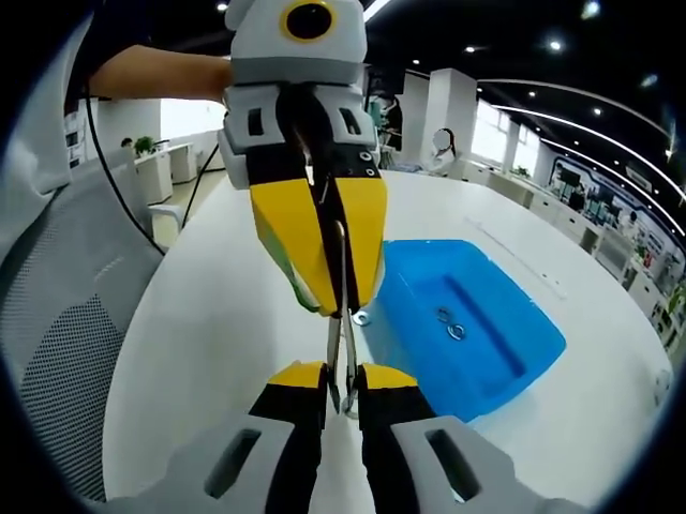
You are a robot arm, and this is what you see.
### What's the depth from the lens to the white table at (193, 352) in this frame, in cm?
14.2 cm

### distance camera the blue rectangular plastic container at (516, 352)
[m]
0.159 m

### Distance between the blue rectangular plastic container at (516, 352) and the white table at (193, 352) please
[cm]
28.7 cm

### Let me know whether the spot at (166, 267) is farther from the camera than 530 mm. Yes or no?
no

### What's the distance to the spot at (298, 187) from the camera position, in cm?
7.5 cm

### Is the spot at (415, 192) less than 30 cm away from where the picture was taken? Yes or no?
no

